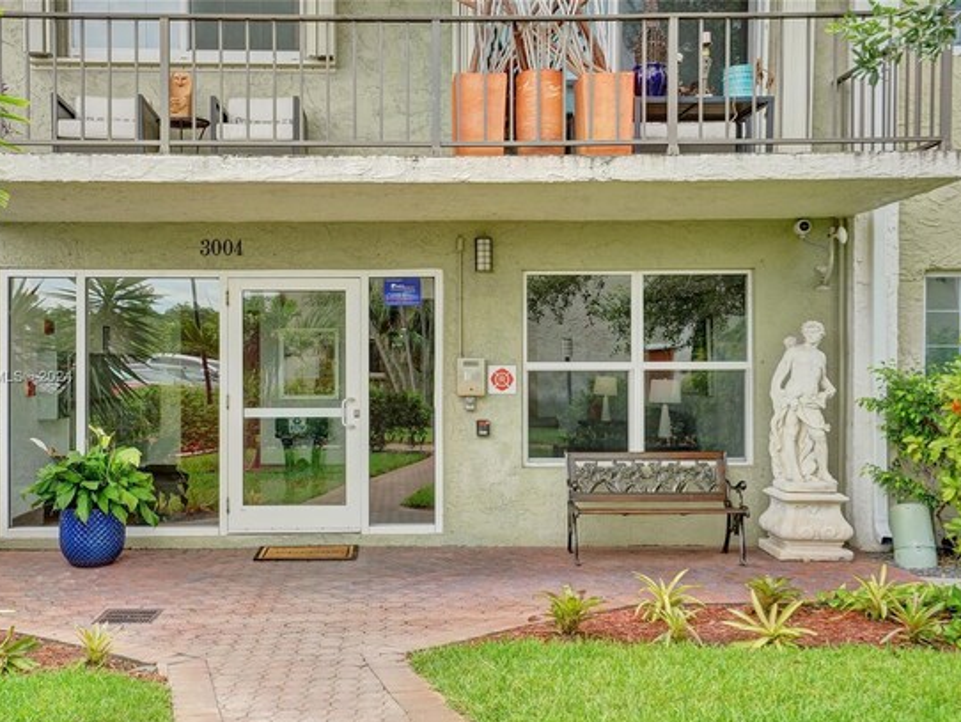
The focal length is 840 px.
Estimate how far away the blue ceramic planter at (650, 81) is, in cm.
705.5
